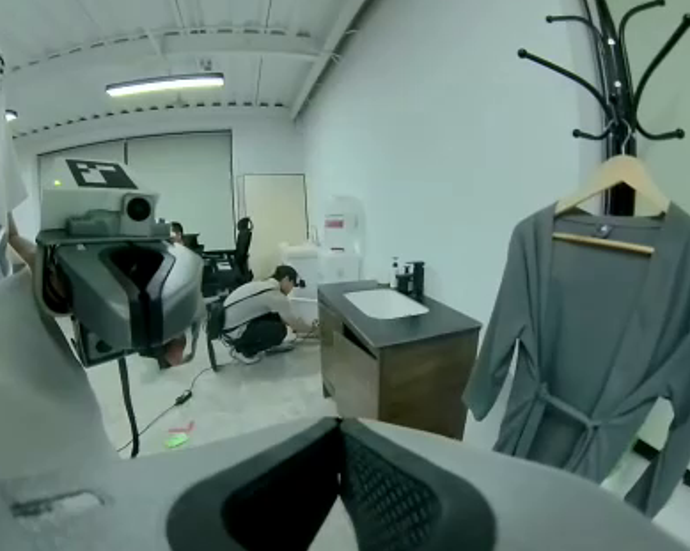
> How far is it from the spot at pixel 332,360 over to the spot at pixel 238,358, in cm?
roughly 112.0 cm
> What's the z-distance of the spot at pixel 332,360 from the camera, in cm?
I'd estimate 134.1 cm.
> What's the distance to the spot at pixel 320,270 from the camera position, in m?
The spot at pixel 320,270 sits about 2.243 m away.
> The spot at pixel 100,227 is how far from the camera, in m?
The spot at pixel 100,227 sits about 0.146 m away.
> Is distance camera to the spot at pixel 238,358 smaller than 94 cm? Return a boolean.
false
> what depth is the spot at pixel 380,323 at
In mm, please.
It's about 1028 mm away.
